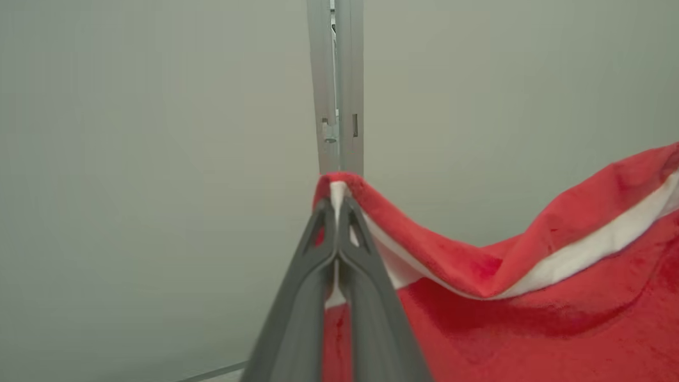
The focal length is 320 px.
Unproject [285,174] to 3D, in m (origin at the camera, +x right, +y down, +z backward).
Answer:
(-0.080, -0.026, -0.466)

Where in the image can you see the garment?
(557, 342)

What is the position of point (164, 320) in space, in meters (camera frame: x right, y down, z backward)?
(-0.284, 0.211, -0.491)

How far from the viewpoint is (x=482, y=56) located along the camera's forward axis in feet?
1.634

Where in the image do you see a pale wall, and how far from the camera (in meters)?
(109, 161), 0.381 meters

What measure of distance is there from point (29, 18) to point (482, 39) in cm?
58.6

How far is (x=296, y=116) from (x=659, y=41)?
74.0 centimetres

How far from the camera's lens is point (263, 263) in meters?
0.513

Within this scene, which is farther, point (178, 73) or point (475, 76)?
point (475, 76)

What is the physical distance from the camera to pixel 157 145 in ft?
1.289

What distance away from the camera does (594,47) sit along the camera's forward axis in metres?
0.561

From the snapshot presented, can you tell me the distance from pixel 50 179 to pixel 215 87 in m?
0.237

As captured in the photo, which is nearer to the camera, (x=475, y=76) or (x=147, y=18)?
(x=147, y=18)

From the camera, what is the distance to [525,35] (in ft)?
1.663

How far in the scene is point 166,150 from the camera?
0.399m

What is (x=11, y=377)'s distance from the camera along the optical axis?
0.439m

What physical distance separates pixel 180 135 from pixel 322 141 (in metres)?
0.196

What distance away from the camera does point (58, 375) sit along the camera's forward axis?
46.4 cm

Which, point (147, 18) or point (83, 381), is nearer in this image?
point (147, 18)
